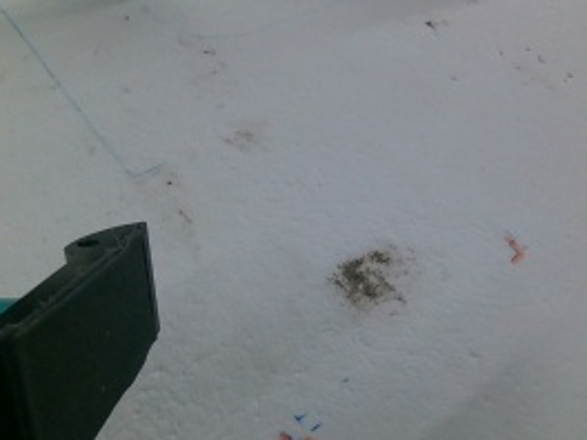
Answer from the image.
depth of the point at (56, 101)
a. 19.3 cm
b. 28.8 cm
a
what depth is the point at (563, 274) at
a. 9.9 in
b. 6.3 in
b
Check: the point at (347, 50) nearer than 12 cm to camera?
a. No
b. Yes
a
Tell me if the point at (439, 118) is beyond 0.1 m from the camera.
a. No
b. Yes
b
